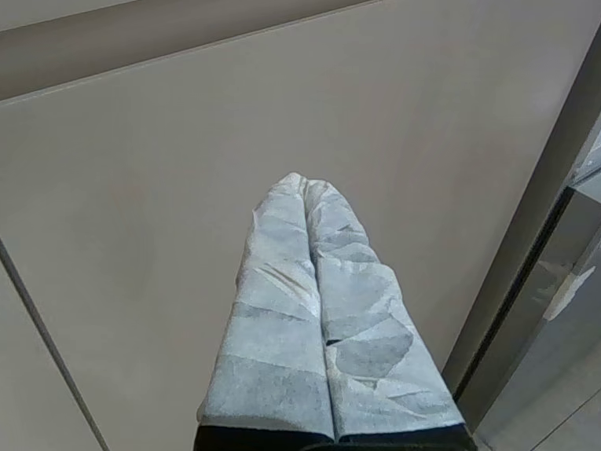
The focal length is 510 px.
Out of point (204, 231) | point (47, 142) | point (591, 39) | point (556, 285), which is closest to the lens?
point (47, 142)

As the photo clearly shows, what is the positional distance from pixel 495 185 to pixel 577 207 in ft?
0.450

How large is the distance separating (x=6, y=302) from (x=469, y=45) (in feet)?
1.097

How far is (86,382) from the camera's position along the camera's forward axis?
1.005 feet

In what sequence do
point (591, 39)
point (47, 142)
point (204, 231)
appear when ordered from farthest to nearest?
point (591, 39), point (204, 231), point (47, 142)

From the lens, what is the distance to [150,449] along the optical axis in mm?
405

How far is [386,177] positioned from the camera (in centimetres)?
40.3

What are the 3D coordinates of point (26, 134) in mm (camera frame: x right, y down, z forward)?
(-111, -37, 197)

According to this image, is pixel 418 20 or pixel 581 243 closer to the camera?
pixel 418 20

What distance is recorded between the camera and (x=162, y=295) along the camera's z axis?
0.305 m

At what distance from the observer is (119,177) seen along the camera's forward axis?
0.238 meters

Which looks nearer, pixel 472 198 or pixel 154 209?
pixel 154 209

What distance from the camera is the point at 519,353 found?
31.20 inches

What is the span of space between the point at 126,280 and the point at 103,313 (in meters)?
0.025

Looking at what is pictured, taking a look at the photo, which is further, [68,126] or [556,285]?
[556,285]

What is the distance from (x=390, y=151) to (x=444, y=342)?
505mm

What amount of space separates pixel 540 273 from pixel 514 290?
6.4 centimetres

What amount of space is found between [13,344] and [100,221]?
80 mm

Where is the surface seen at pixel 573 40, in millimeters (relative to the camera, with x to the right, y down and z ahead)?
(244, -167, 480)

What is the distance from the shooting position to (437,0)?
0.320 m

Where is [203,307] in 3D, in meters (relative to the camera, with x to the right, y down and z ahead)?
(-0.066, 0.055, 0.339)

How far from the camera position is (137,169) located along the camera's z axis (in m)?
0.242

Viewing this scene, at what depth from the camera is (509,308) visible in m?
0.769
